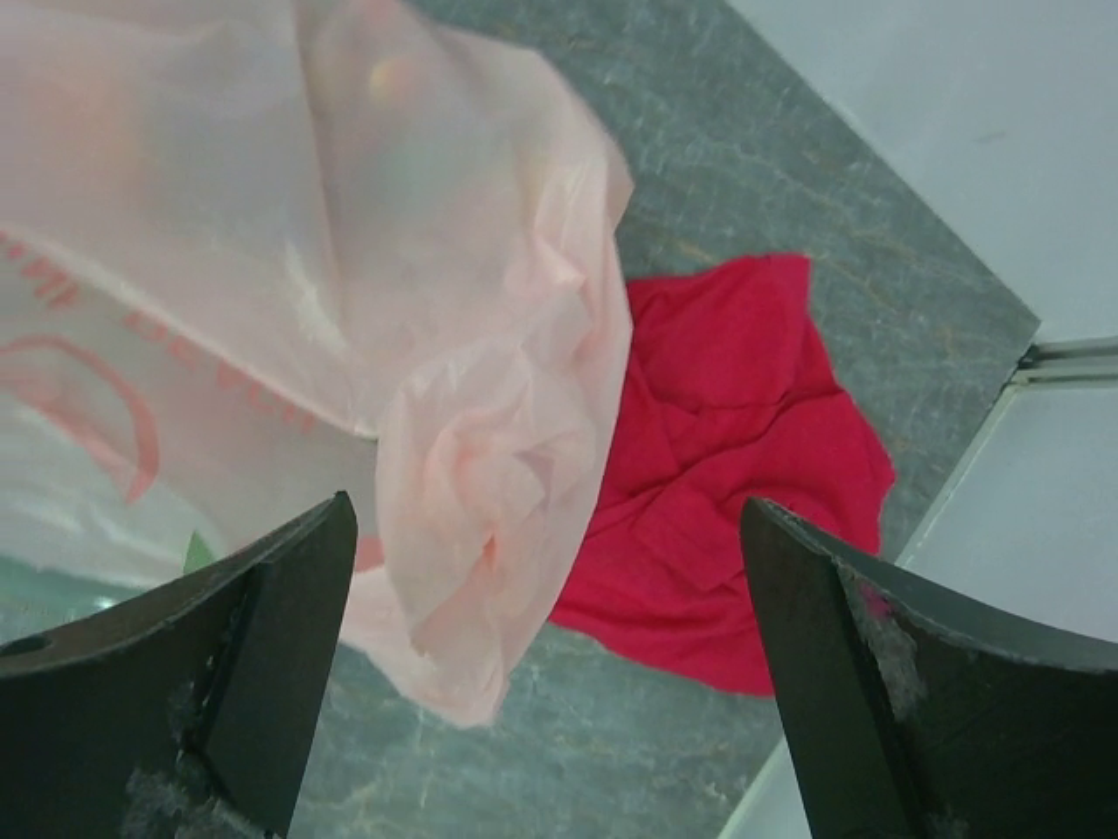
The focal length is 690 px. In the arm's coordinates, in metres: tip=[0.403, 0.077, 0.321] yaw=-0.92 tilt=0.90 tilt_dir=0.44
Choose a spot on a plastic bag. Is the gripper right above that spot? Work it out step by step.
Plastic bag: at (308, 257)
Where the gripper would land: (430, 456)
Gap right in the image ~ -0.064 m
Gap up in the image ~ 0.093 m
Image right, in the arm's axes = (cos(yaw), sin(yaw)) = (cos(-0.92), sin(-0.92)) = (0.606, -0.796)
Image up, in the arm's axes = (-sin(yaw), cos(yaw)) = (0.796, 0.606)
Move = gap right * image right + gap up * image up = -0.064 * (0.606, -0.796) + 0.093 * (0.796, 0.606) = (0.035, 0.107) m
Target = tip + move = (0.403, 0.077) + (0.035, 0.107) = (0.438, 0.184) m
Length of the move = sqrt(0.035**2 + 0.107**2) = 0.113 m
Lined up (within 0.02 m)? 0.113 >= 0.02, so no
